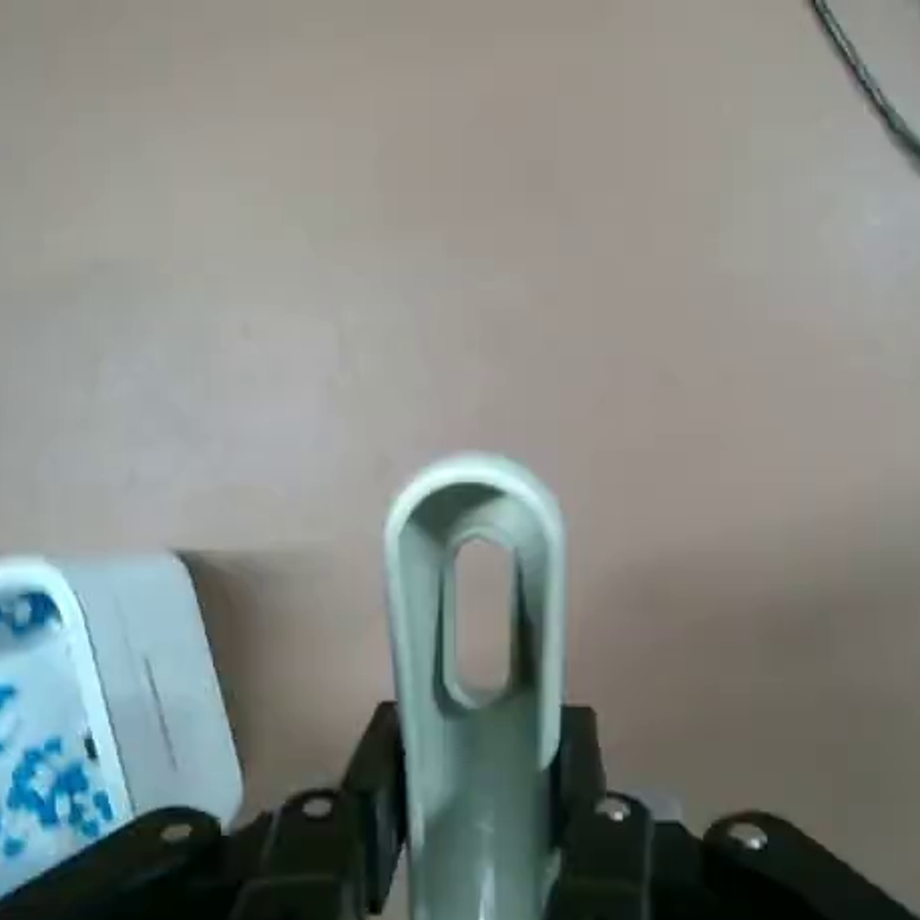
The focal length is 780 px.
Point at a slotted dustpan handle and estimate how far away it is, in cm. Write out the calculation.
Pixel: (479, 754)
Edges: (398, 709), (559, 709)
Apparent span = 559 - 398 = 161 px
Real span ≈ 2.8 cm
Distance = focal length × real span / apparent span = 780 × 2.8 / 161 = 13.6 cm
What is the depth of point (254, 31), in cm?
40.1
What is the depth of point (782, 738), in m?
0.409
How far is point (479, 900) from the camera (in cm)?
14.4
